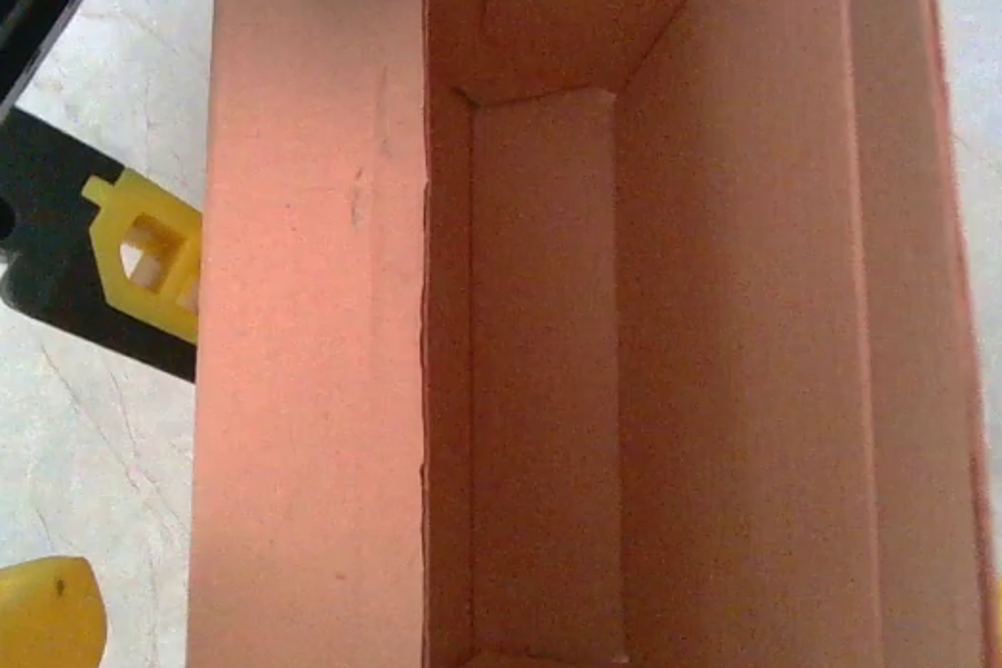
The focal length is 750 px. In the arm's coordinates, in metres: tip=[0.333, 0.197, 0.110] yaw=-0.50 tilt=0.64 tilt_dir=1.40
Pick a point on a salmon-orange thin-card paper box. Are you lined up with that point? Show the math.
Salmon-orange thin-card paper box: at (590, 455)
Spot straight below the gripper: (468, 596)
Error right in the picture ≈ 0.008 m
Error up in the picture ≈ 0.014 m
Picture right, in the arm's axes = (cos(yaw), sin(yaw)) = (cos(-0.50), sin(-0.50)) = (0.878, -0.479)
Picture up, in the arm's axes = (-sin(yaw), cos(yaw)) = (0.479, 0.878)
Move = error right × picture right + error up × picture up = 0.008 × (0.878, -0.479) + 0.014 × (0.479, 0.878) = (0.014, 0.008) m
Target = tip + move = (0.333, 0.197) + (0.014, 0.008) = (0.347, 0.205) m
Distance to move = √(0.014² + 0.008²) = 0.016 m
Lined up (within 0.02 m)? 0.016 < 0.02, so yes
